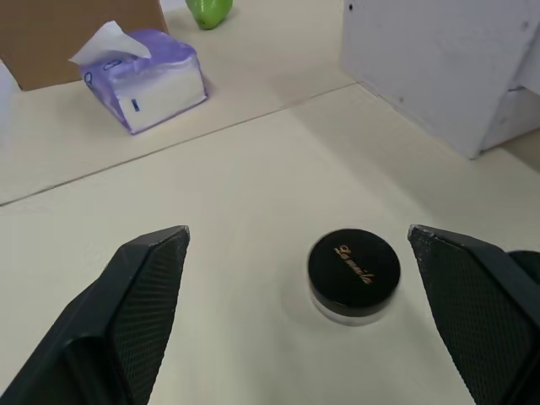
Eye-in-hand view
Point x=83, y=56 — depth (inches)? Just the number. 13
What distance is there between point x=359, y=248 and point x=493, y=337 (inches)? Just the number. 5
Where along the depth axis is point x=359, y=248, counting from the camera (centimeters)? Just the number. 20
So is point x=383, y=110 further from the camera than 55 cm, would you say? no
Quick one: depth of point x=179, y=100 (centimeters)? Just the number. 36
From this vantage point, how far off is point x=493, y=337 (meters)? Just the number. 0.06
